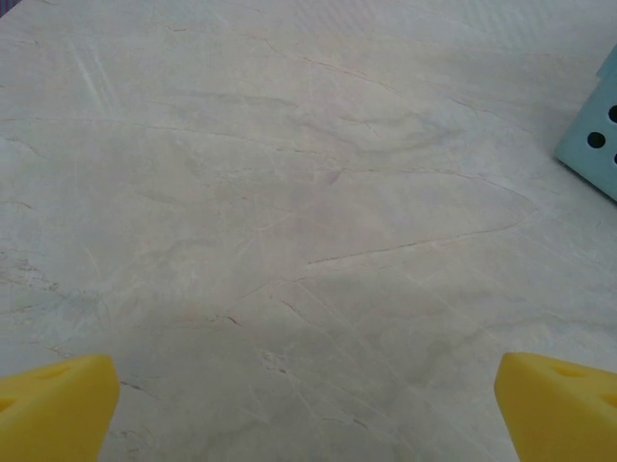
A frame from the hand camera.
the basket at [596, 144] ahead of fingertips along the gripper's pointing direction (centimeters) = 11
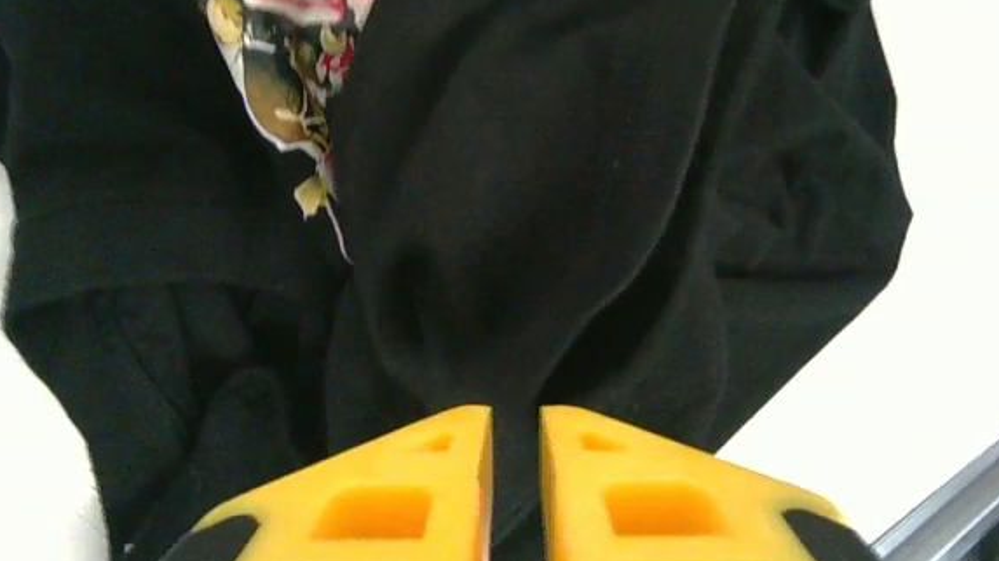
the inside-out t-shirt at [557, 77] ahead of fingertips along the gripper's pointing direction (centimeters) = 9
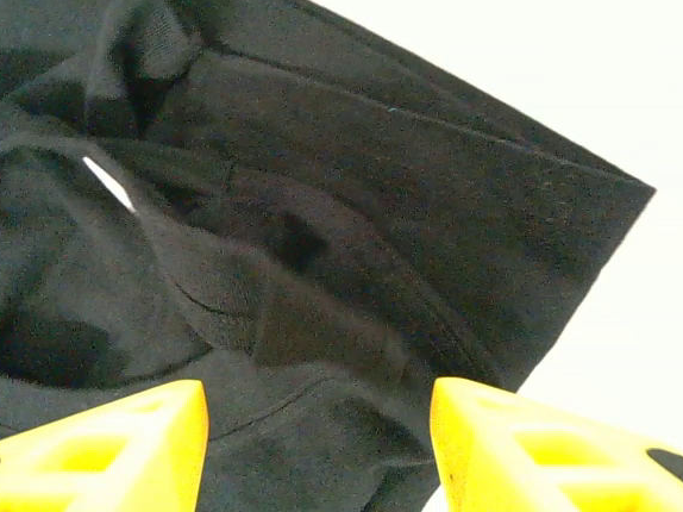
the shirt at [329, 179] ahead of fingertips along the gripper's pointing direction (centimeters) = 7
